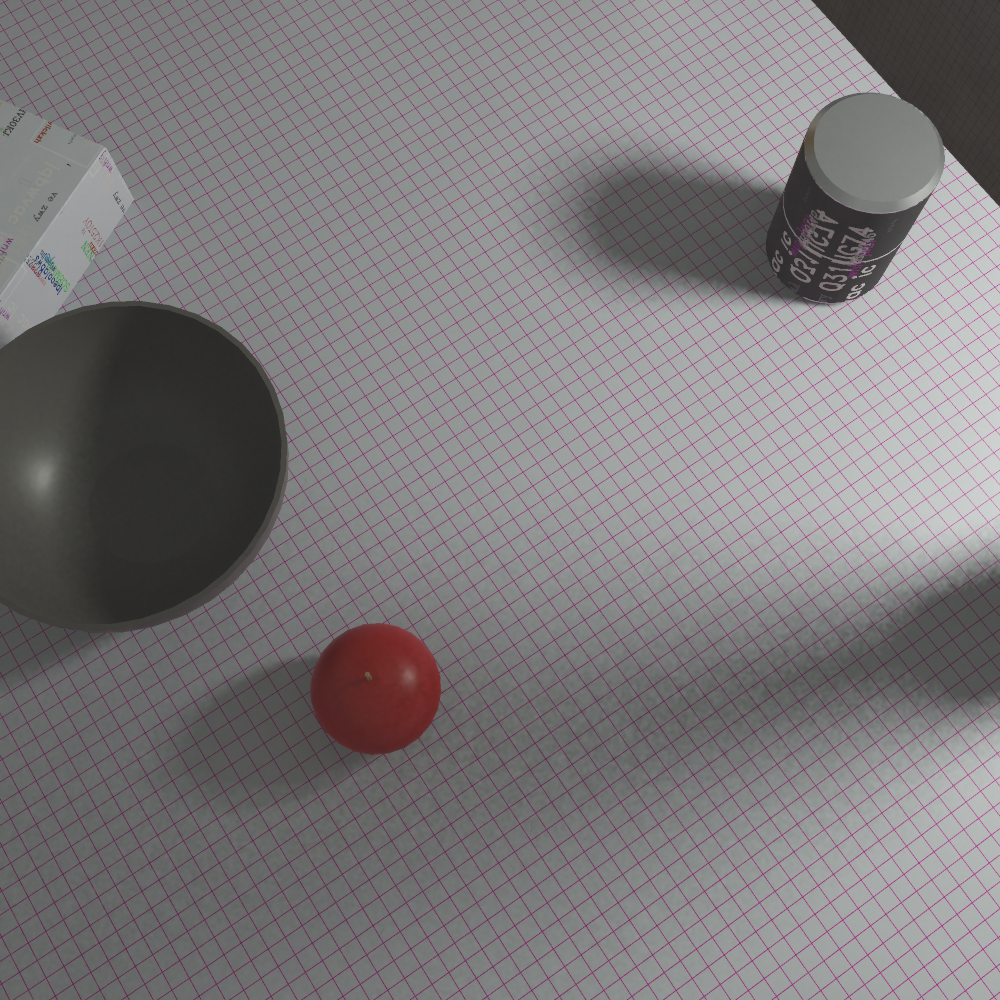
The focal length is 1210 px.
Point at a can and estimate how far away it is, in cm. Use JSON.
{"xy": [853, 196], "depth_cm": 62.9}
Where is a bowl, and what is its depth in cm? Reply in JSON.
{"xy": [132, 466], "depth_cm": 69.9}
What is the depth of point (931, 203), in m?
0.75
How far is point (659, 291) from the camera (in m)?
0.73
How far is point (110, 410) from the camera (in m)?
0.70
